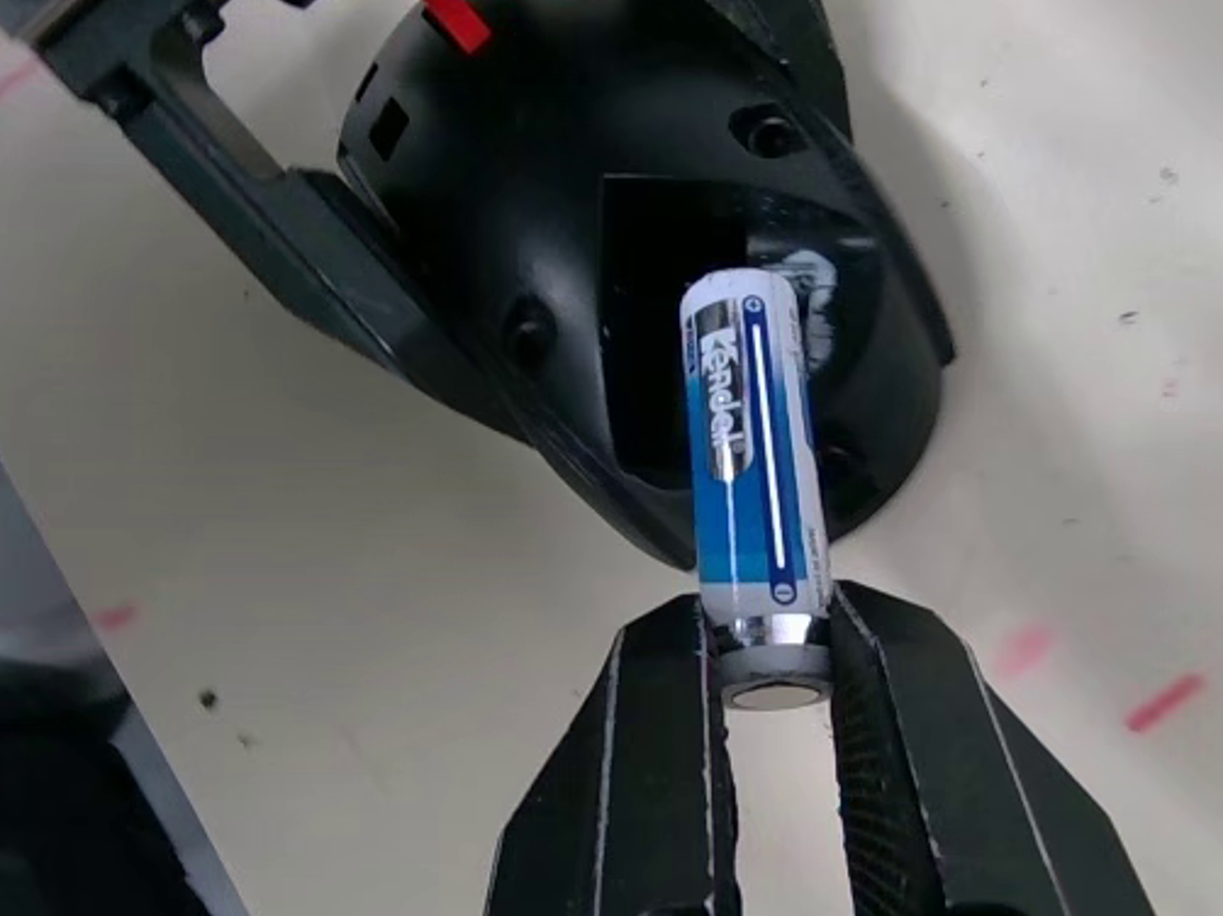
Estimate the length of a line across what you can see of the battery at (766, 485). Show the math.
Physical span ≈ 1.3 cm
Edge pixels: (694, 493), (817, 480)
Span in the image = √((817 - 694)² + (493 - 480)²) = 124 px
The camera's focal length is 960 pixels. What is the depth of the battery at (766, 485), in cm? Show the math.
Distance = focal length × physical span / span in the image = 960 × 1.3 / 124 = 10.1 cm
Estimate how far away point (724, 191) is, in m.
0.125
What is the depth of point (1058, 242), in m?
0.147
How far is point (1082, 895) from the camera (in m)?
0.060
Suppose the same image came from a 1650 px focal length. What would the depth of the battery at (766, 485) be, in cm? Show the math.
Distance = focal length × physical span / span in the image = 1650 × 1.3 / 124 = 17.3 cm
